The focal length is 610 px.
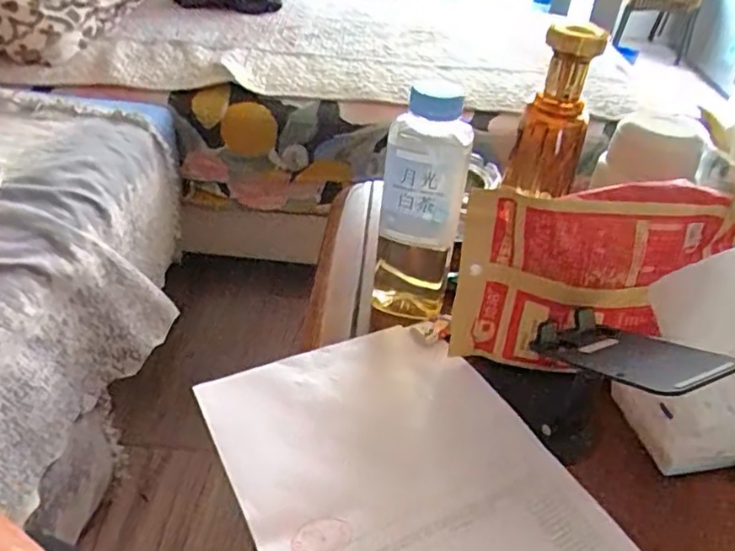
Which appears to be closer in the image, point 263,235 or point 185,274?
point 185,274

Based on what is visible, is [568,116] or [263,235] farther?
[263,235]

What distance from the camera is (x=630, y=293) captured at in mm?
459

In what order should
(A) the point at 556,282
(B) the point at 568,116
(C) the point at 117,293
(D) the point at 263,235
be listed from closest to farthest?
(A) the point at 556,282
(B) the point at 568,116
(C) the point at 117,293
(D) the point at 263,235

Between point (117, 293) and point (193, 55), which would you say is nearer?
point (117, 293)

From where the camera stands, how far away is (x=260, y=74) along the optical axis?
1.078m

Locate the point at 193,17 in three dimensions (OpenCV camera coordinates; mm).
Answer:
(-374, -556, 1323)

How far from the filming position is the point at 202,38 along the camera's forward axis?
1.208 metres

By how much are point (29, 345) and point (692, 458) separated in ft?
1.951

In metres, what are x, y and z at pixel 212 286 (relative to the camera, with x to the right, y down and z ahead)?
(-0.254, 0.017, 1.012)

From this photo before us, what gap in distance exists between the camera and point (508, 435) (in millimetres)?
442

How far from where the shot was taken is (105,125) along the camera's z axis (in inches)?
34.02

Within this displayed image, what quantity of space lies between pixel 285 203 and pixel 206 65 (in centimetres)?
27.0

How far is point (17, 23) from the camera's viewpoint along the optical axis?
0.985 meters

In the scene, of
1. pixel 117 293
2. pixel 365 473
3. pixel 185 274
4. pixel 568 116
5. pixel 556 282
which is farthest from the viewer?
pixel 185 274

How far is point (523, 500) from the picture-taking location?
1.297 ft

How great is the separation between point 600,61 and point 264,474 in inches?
44.89

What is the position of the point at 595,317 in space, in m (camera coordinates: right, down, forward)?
(0.176, 0.032, 0.462)

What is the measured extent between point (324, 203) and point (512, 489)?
77.2 cm

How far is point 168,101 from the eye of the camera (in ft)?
3.316

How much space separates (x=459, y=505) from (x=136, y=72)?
92.8 centimetres

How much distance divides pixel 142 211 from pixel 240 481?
1.807ft

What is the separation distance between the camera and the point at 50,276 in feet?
2.082
